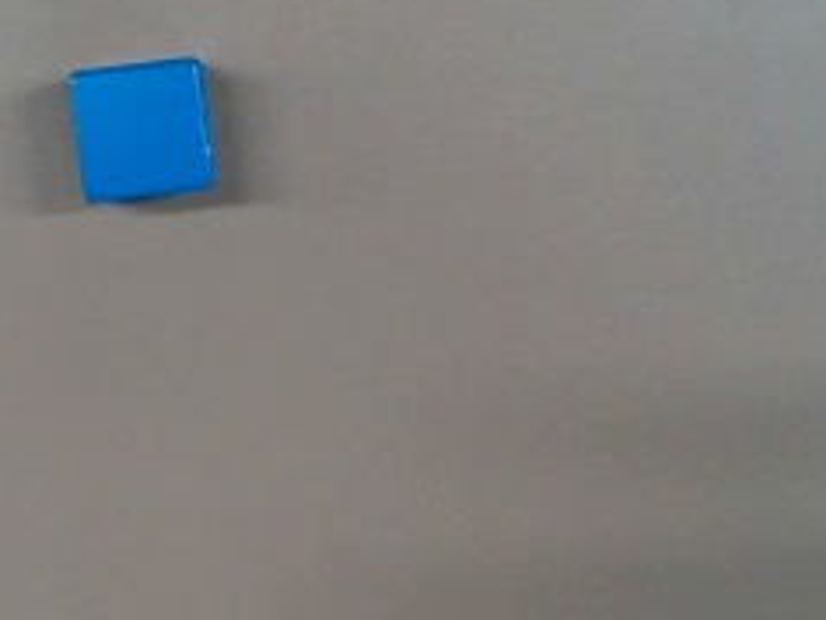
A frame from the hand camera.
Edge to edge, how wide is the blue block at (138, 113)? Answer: 4.9 cm or so.
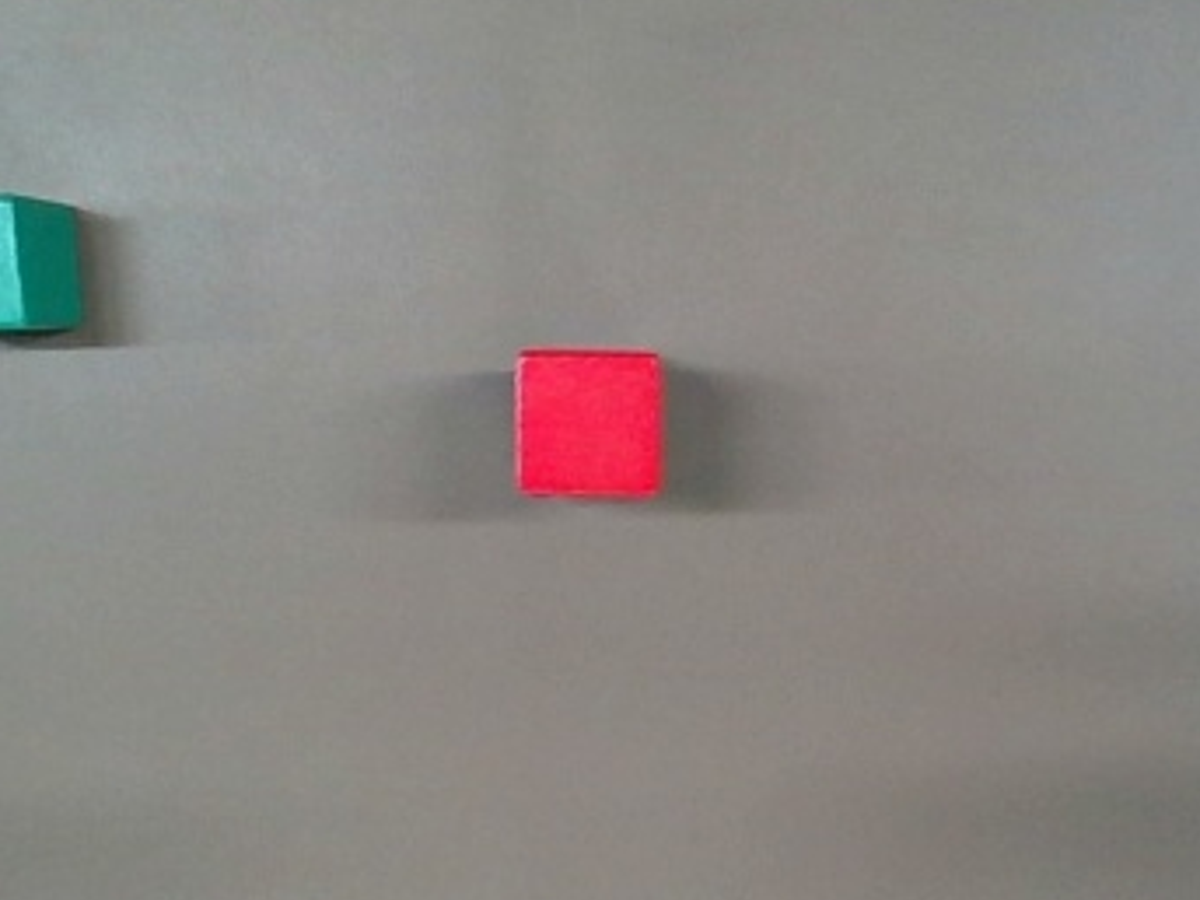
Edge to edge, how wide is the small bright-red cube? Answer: 5.5 cm or so.
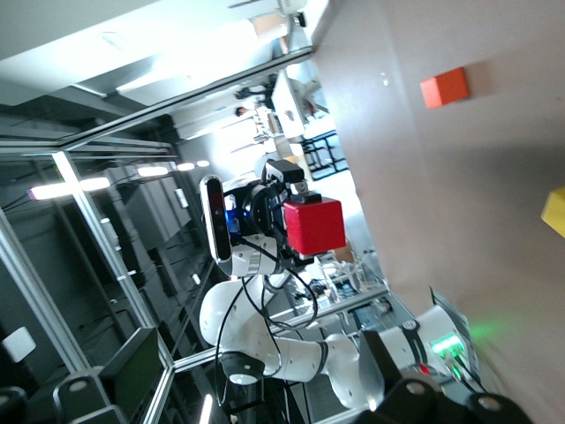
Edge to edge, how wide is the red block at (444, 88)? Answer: 4.6 cm or so.
